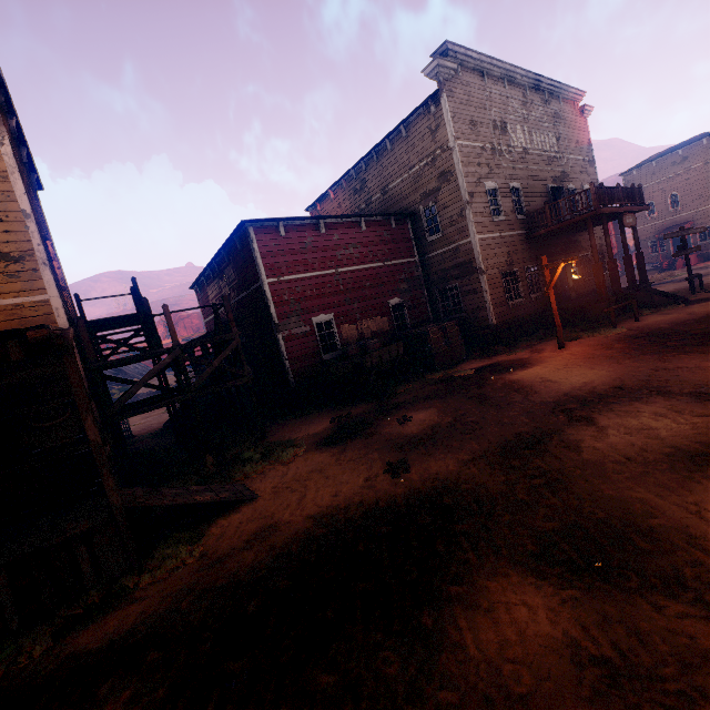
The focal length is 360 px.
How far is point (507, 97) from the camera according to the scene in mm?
17344

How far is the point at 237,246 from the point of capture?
533 inches

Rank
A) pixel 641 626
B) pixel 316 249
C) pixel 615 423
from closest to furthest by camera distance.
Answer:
1. pixel 641 626
2. pixel 615 423
3. pixel 316 249

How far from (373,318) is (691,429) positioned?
11.3 metres

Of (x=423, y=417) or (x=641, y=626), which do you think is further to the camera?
(x=423, y=417)

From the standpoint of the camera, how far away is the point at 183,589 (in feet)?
15.0

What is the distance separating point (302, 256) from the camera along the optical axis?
13719 mm

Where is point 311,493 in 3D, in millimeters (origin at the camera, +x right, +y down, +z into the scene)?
(-785, 2473, 6355)

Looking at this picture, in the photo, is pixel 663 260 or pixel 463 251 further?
pixel 663 260

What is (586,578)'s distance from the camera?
323 cm

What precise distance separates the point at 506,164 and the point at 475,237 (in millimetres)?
4882

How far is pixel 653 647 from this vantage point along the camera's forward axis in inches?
99.7

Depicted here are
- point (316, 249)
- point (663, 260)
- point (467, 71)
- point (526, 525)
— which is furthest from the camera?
point (663, 260)

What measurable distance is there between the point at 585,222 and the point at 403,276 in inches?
363

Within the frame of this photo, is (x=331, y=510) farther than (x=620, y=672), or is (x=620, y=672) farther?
(x=331, y=510)

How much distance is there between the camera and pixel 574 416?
22.4 ft

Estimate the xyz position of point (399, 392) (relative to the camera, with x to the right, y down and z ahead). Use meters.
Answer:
(1.60, 1.32, 12.62)

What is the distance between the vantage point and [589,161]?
22.1 meters

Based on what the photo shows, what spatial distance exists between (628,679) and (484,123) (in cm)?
1911

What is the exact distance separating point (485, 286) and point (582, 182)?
499 inches

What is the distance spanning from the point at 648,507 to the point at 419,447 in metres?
3.81

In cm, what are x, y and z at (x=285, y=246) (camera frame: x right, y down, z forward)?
(-261, -407, 1336)

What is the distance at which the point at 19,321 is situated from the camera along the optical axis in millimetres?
7598
